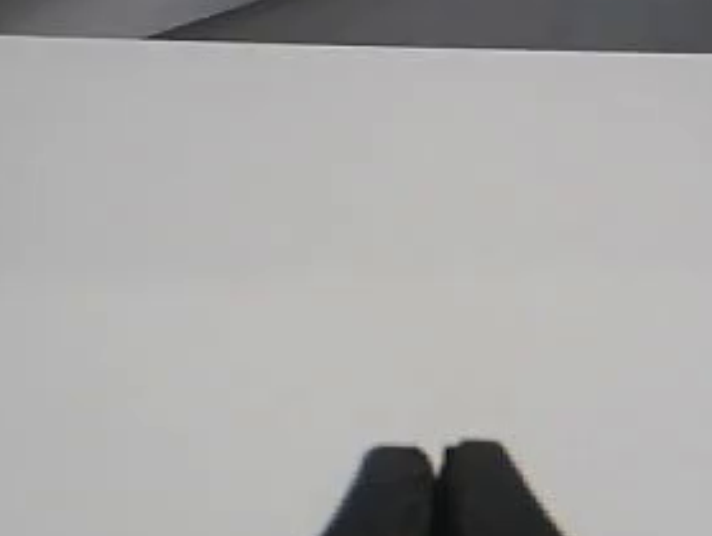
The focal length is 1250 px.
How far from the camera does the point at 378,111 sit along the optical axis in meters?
0.614

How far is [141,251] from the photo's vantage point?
0.496 m

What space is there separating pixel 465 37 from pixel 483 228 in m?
0.463

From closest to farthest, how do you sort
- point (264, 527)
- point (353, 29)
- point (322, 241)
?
point (264, 527) → point (322, 241) → point (353, 29)

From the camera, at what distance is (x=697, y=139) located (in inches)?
23.96

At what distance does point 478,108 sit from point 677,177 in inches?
4.20

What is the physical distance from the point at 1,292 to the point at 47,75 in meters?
0.189

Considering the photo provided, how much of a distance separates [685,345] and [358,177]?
170 mm

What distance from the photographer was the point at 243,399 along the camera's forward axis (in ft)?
1.386

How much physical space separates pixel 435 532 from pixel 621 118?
0.548 meters

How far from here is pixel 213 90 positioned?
0.619 metres

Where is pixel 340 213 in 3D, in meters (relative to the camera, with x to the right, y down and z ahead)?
(-0.006, -0.023, 0.529)

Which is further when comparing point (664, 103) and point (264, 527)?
point (664, 103)

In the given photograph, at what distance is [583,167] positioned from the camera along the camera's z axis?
57.6cm

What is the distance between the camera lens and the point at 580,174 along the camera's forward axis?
569 mm

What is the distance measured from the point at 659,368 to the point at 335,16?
54.9 cm

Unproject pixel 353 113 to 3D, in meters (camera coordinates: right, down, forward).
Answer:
(-0.001, -0.075, 0.610)

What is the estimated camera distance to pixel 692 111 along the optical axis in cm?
63.3

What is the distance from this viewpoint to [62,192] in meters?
0.529

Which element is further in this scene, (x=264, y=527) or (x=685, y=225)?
(x=685, y=225)

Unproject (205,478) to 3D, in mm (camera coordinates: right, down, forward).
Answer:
(-46, 64, 390)

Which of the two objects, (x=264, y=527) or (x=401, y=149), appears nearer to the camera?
(x=264, y=527)

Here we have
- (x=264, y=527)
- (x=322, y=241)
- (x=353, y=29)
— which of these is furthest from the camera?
(x=353, y=29)
